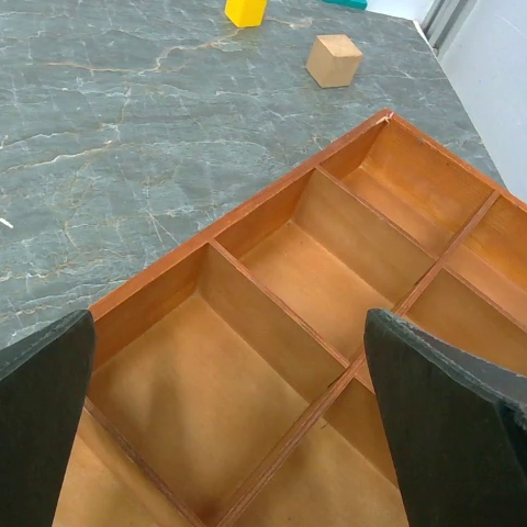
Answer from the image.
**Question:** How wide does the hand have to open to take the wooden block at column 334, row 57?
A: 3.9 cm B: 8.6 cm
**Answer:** A

